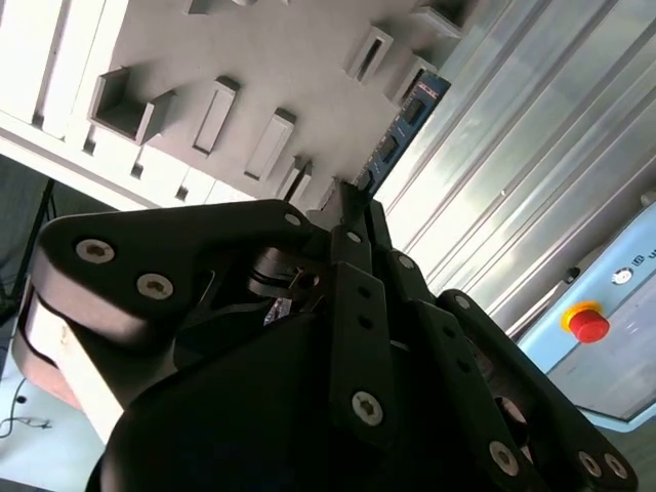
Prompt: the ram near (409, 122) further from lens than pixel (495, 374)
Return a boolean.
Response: True

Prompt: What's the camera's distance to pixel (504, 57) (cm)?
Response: About 29.5 cm

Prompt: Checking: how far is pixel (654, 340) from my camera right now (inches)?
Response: About 15.7 in

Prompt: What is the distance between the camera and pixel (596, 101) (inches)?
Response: About 12.3 in

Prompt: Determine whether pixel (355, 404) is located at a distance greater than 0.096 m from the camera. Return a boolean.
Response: False

